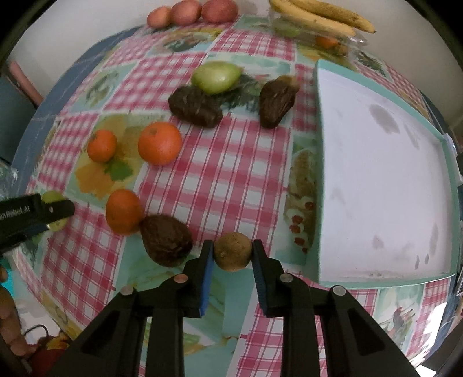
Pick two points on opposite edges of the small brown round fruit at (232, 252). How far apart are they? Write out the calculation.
Physical size ≈ 2.5 cm
Endpoints: (232, 232), (232, 271)
Size in pixels = 271 - 232 = 39 px
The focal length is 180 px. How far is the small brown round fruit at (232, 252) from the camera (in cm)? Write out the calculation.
Distance from the camera = focal length · physical size / size in pixels = 180 · 2.5 / 39 = 11.5 cm
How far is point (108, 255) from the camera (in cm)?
12.9
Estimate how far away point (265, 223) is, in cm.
13.4
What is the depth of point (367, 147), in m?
0.143
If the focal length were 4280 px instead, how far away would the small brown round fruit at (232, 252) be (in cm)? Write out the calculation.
Distance from the camera = focal length · physical size / size in pixels = 4280 · 2.5 / 39 = 274.4 cm
